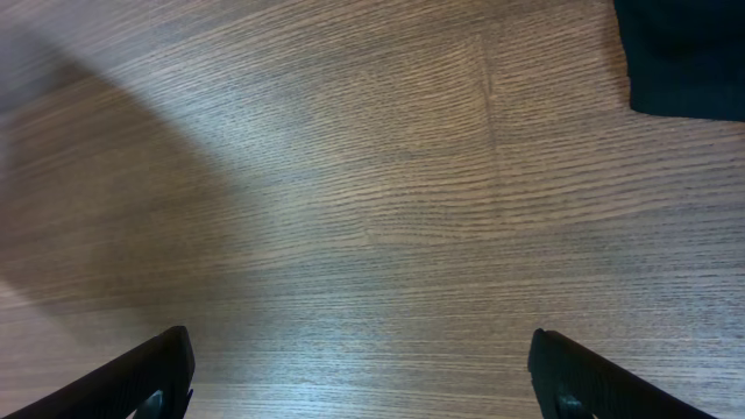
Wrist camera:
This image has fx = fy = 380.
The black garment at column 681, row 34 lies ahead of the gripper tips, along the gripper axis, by 104 mm.
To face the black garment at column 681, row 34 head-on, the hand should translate 132 mm to the right and 73 mm up.
